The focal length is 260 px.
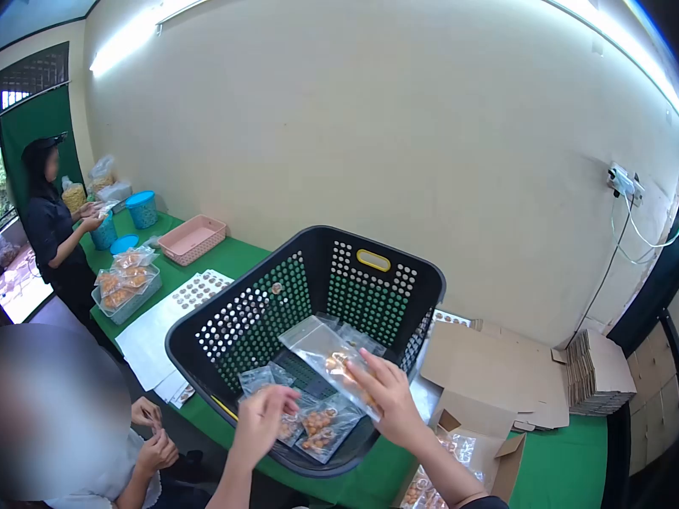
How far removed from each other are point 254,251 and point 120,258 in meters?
0.683

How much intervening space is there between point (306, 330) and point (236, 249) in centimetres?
101.9

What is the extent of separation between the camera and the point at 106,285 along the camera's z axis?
2.548ft

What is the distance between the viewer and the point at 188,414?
1.893 feet

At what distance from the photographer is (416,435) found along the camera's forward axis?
0.266 meters

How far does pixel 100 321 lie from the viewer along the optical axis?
73.0 centimetres

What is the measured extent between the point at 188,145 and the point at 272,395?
1.756 meters

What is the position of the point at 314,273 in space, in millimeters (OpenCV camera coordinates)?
(-80, 62, 831)

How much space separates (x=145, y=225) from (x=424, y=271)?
1.655 meters

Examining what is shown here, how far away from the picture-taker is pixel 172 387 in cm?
60.5

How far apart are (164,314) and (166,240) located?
0.485 meters

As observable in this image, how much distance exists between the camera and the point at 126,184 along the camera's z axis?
153.4 cm

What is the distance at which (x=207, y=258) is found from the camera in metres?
1.187

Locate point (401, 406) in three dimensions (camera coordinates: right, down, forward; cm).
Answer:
(8.2, 19.0, 28.2)

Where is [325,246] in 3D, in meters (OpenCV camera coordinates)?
(-0.043, -0.025, 0.789)

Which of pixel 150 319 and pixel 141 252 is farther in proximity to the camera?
pixel 141 252

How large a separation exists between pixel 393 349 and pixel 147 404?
28.66 inches

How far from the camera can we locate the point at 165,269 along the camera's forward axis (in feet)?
3.454

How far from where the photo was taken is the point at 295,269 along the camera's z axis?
769 mm
